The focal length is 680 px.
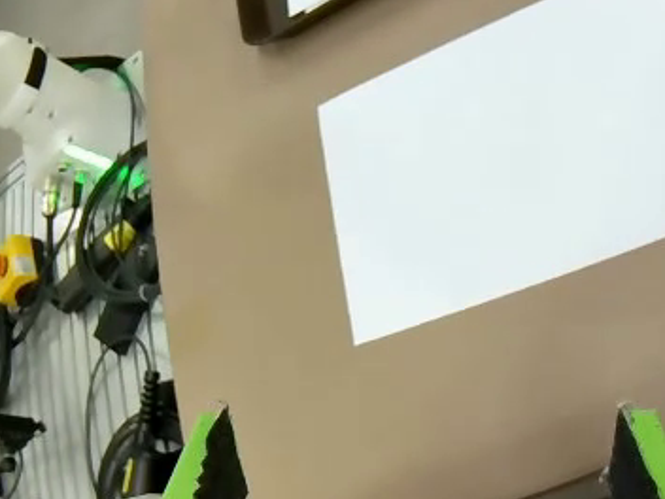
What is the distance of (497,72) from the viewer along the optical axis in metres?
0.480

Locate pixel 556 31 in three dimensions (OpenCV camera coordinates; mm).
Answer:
(161, -160, 462)

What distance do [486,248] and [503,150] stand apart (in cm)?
7.2

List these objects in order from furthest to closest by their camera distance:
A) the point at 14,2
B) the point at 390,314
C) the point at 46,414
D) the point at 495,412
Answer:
the point at 14,2 → the point at 46,414 → the point at 390,314 → the point at 495,412

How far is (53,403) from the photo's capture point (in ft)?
2.858

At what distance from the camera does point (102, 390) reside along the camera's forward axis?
82.6 centimetres

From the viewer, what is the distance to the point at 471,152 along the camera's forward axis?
1.551 feet

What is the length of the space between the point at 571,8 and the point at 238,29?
0.339 meters

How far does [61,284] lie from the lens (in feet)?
2.886

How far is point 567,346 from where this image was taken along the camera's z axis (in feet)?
1.304

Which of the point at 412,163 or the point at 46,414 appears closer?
the point at 412,163

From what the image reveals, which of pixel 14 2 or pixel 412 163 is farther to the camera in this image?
pixel 14 2

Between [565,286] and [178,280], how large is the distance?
341mm

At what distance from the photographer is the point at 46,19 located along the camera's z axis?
9.662 feet

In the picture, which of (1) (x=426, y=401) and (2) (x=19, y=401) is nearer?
(1) (x=426, y=401)

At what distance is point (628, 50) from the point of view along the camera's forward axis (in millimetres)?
427

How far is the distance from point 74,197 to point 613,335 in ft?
2.523

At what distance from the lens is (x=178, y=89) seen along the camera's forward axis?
0.683 meters

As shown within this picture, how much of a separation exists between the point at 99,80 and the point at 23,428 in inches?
18.65

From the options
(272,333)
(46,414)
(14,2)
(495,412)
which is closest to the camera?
(495,412)

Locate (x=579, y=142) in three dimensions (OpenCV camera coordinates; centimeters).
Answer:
(16.3, -7.1, 42.9)

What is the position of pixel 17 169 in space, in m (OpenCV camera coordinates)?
(-0.545, -0.131, 1.088)
